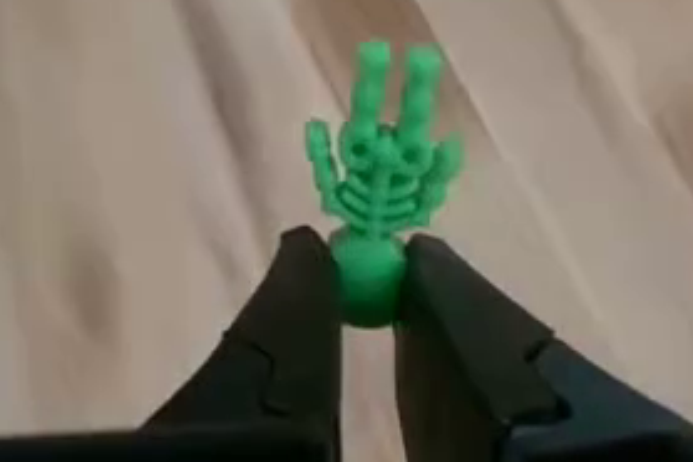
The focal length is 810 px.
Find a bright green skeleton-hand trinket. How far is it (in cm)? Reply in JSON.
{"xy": [376, 157], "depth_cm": 9.9}
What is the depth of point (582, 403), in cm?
6.2
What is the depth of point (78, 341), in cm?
28.5
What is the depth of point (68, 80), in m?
0.341
